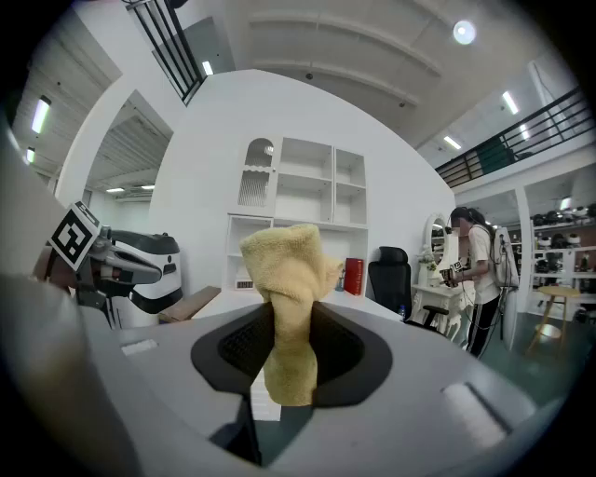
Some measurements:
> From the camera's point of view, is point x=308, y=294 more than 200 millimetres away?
No.
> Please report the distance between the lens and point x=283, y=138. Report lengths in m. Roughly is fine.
0.94 metres.
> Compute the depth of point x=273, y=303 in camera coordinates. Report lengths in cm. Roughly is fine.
10 centimetres.
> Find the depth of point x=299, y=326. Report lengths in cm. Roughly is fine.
9 centimetres.
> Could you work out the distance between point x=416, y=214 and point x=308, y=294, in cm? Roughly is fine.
187 centimetres.
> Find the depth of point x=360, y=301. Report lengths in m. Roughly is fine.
0.84 metres.
